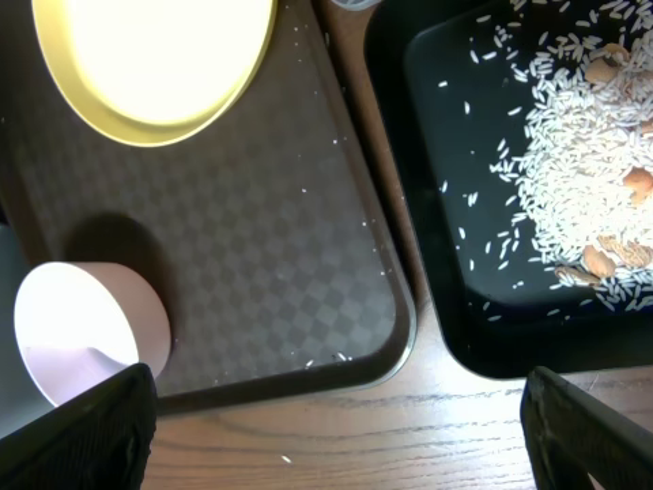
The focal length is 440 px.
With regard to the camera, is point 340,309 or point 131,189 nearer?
point 340,309

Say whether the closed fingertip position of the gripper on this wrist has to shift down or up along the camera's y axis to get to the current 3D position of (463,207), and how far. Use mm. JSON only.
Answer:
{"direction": "up", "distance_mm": 55}

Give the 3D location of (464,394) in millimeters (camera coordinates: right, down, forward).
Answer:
(81, 88, 258)

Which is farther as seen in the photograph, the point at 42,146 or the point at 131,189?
the point at 42,146

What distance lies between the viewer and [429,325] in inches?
10.13

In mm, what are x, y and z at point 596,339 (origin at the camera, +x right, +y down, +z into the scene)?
(133, 46, 214)

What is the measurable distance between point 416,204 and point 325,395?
0.465 feet

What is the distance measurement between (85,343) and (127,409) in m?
0.321

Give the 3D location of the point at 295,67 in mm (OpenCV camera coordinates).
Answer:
(-18, -104, 257)

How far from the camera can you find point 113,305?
0.286 metres

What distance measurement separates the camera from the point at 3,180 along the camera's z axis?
14.55 inches

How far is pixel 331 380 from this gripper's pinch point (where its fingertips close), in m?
0.196

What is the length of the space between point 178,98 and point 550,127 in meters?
0.223

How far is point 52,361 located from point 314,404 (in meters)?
0.207

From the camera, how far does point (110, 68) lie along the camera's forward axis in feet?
0.998

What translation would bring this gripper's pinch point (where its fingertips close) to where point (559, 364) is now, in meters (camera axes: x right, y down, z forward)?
(0.108, 0.021, 0.110)

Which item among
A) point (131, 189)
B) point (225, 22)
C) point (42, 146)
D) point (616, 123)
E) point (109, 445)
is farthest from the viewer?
point (42, 146)

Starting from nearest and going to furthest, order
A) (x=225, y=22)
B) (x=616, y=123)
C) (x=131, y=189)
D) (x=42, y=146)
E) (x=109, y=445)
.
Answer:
1. (x=109, y=445)
2. (x=616, y=123)
3. (x=225, y=22)
4. (x=131, y=189)
5. (x=42, y=146)

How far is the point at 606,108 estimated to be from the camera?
0.202 meters

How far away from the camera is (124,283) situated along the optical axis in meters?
0.299

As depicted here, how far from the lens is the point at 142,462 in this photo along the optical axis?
0.089 m

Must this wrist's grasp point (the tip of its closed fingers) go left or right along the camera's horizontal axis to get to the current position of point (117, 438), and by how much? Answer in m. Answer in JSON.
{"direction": "left", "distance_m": 0.038}

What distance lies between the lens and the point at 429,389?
26.7cm

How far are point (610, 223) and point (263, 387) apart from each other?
0.768ft

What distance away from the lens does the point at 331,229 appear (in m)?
0.268

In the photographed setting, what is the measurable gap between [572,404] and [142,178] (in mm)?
307

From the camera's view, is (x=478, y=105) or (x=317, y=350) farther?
(x=317, y=350)
